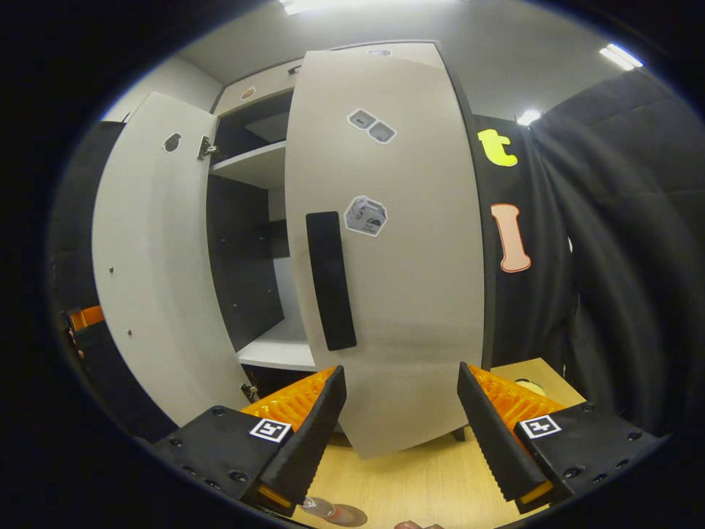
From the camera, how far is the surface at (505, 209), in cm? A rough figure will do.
approx. 77 centimeters
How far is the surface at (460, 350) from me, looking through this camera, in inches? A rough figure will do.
approx. 12 inches
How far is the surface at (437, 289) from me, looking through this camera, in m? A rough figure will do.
approx. 0.28 meters
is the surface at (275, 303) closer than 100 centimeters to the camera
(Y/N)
Y
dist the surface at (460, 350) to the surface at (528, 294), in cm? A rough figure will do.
approx. 72 centimeters
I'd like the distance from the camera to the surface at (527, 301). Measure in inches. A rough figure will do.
approx. 30 inches
